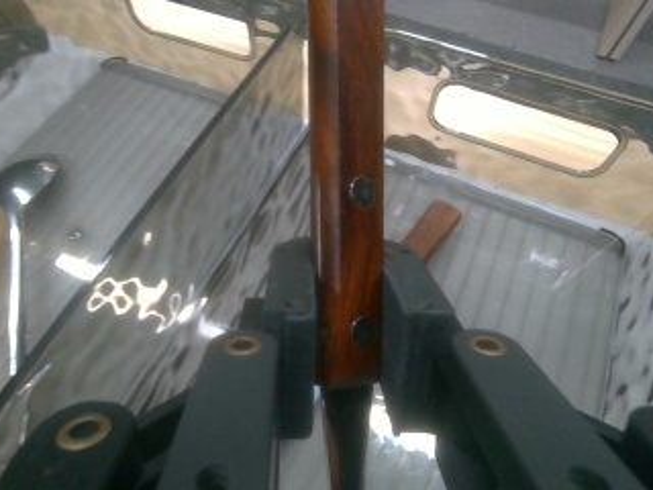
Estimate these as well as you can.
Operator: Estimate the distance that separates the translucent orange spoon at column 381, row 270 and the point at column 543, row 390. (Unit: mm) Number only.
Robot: not in the image
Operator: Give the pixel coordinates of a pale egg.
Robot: no pale egg in this image
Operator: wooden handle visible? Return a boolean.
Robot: true
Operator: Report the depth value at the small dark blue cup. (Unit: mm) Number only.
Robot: no small dark blue cup in view
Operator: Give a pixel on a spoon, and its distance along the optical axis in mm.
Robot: column 23, row 184, 222 mm
